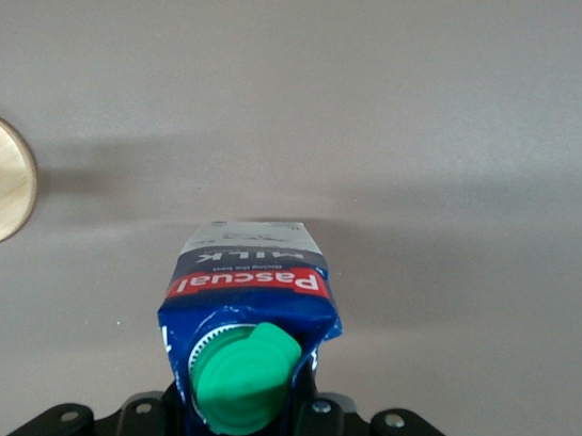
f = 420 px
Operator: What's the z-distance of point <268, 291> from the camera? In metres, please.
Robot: 0.137 m
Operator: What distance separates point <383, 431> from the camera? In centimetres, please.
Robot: 10.4 cm
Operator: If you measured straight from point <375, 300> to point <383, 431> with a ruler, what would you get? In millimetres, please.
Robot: 294 mm
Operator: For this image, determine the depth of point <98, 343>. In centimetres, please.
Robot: 37.9 cm
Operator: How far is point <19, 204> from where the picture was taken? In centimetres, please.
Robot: 35.6 cm
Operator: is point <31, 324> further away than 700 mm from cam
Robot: No
